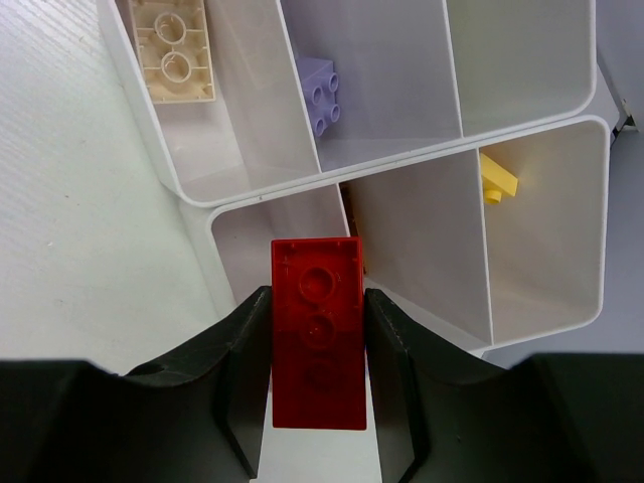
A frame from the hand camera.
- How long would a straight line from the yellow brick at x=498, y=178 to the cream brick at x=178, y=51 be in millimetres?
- Estimated: 156 mm.
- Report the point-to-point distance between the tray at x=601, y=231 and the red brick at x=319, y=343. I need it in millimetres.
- They're about 128 mm apart.
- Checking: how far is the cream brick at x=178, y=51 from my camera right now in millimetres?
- 176 mm.
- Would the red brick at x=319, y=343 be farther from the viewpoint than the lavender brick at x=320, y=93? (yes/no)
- no
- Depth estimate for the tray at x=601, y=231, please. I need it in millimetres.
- Looks like 164 mm.
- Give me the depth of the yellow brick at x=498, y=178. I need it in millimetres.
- Roughly 181 mm from the viewpoint.
